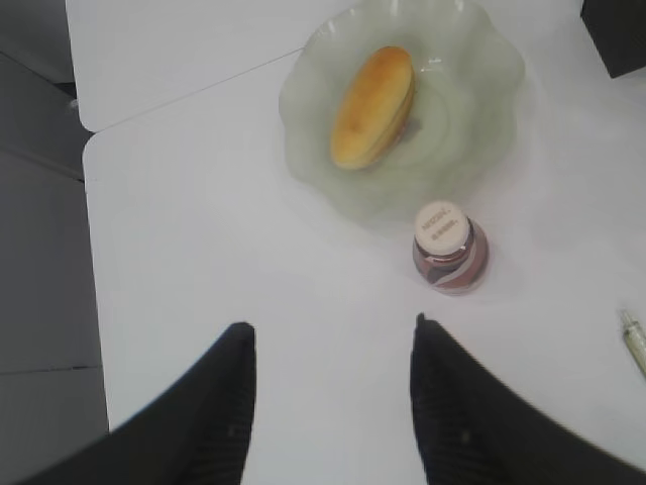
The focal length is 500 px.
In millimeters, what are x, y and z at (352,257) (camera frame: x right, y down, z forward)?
(28, 30, 480)

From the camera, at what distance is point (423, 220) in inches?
11.77

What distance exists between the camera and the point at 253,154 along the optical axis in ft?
1.766

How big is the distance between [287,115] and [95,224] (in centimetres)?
27.6

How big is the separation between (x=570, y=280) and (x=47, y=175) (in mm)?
1046

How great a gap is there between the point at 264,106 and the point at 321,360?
276 mm

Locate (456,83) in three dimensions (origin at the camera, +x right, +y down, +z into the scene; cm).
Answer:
(12.7, -13.6, 47.8)

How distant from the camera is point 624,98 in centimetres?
43.6

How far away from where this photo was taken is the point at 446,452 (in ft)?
0.302

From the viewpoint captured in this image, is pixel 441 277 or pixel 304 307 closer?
pixel 441 277

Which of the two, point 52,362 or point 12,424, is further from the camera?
point 52,362

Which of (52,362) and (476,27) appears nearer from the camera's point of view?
(476,27)

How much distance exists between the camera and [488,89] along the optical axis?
1.462 feet

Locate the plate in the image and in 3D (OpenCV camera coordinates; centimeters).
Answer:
(304, 112), at (-1.9, -11.0, 48.2)

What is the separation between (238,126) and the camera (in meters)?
0.551

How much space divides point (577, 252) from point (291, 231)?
0.261 meters

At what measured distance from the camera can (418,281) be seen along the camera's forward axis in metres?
0.456

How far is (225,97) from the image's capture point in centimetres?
56.5
